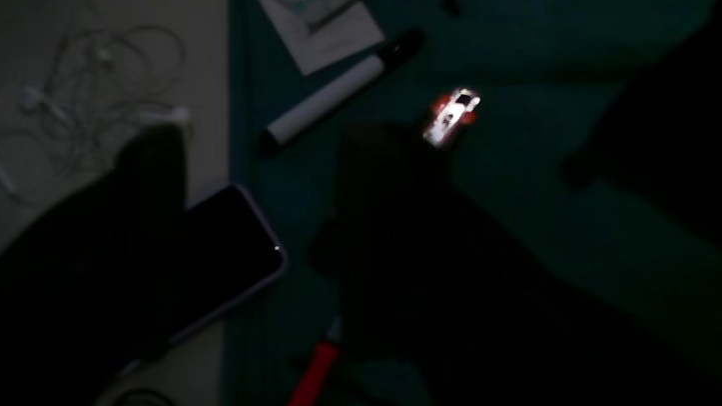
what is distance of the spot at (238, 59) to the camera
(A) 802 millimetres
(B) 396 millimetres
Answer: (B) 396 millimetres
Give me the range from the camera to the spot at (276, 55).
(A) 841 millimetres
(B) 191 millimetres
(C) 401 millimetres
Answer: (C) 401 millimetres
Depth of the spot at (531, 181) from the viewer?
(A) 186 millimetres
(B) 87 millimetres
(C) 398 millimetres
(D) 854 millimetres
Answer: (C) 398 millimetres
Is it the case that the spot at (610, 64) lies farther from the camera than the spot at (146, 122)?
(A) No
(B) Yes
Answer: (B) Yes
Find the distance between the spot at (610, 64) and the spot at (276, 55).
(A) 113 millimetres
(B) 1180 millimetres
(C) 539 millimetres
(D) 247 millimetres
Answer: (D) 247 millimetres
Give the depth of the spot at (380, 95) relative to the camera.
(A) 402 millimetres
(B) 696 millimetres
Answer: (A) 402 millimetres
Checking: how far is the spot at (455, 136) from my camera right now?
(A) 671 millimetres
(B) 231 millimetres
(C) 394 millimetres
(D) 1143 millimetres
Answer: (C) 394 millimetres
